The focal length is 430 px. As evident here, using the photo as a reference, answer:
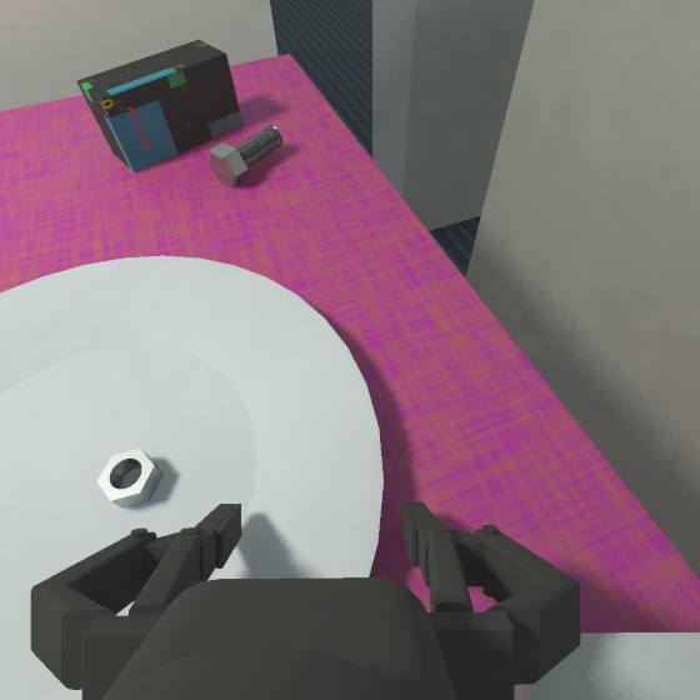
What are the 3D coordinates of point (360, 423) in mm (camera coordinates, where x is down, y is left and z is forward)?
(30, -4, 179)

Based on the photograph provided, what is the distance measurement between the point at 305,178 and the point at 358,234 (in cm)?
7.4

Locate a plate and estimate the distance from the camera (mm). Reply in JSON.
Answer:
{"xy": [199, 414], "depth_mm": 198}

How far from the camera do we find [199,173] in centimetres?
32.2

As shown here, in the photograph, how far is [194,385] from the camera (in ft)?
0.681

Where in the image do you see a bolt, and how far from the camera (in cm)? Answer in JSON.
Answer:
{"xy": [243, 156], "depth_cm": 30.2}

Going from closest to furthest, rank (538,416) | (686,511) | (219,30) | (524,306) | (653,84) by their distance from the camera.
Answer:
(538,416) → (653,84) → (219,30) → (686,511) → (524,306)

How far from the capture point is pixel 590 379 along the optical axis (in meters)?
0.621

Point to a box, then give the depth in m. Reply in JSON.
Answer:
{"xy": [164, 103], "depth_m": 0.309}

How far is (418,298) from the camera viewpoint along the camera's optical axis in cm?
24.0

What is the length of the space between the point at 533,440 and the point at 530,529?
1.50 inches

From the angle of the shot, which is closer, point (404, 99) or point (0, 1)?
point (0, 1)

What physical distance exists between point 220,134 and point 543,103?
0.419 meters

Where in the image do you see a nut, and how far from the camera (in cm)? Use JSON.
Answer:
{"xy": [120, 471], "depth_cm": 17.9}

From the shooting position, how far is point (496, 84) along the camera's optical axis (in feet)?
4.114

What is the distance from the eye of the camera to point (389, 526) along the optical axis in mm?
170

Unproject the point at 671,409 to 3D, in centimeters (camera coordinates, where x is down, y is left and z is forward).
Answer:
(7.0, -37.8, 50.7)

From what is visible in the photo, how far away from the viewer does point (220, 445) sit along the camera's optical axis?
0.619 ft

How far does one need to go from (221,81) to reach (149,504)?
0.307 meters

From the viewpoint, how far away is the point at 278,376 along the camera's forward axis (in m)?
0.201

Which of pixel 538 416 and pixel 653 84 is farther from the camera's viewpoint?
pixel 653 84
